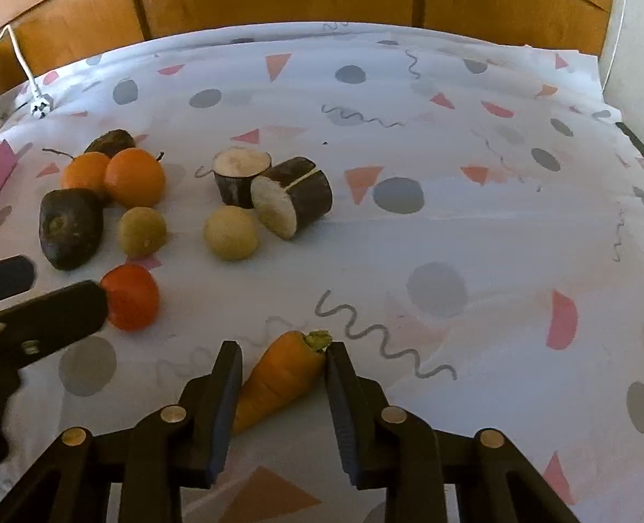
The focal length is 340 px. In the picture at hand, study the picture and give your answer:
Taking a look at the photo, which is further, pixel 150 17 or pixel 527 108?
pixel 150 17

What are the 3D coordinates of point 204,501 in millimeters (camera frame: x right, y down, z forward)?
(-39, 86, 91)

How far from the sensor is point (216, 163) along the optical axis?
0.571ft

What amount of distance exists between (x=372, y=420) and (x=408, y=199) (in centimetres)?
14.1

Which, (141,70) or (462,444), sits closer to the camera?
(462,444)

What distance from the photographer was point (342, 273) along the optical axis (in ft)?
0.52

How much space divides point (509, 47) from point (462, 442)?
0.51 m

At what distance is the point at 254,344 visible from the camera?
0.13 m

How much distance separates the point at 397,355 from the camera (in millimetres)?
132

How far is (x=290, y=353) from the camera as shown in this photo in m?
0.11

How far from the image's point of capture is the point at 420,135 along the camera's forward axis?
0.778 ft

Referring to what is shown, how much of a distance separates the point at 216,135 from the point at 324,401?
205 millimetres

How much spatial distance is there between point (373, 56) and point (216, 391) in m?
0.32

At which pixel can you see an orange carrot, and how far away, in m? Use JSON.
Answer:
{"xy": [285, 380], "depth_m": 0.109}

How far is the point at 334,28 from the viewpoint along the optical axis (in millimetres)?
360

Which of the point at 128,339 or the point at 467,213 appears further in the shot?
the point at 467,213

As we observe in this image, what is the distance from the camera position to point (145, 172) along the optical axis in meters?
0.17

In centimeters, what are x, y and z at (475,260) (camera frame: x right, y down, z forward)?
(8.2, 0.0, 16.4)
